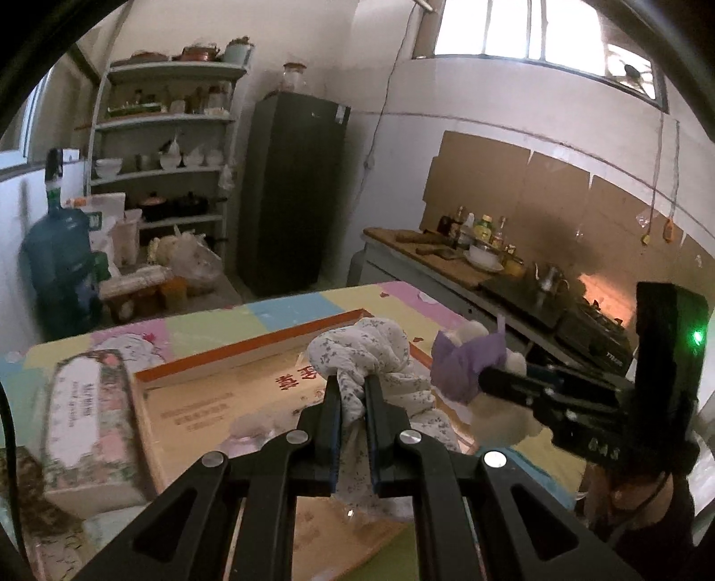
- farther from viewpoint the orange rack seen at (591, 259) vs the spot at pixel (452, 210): not in the image
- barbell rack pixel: barbell rack not found
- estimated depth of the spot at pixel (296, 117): 1.39 m
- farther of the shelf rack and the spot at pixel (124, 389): the shelf rack
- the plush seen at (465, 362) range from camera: 0.17 m
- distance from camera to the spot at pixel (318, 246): 2.07 m
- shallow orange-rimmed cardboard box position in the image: (233, 358)
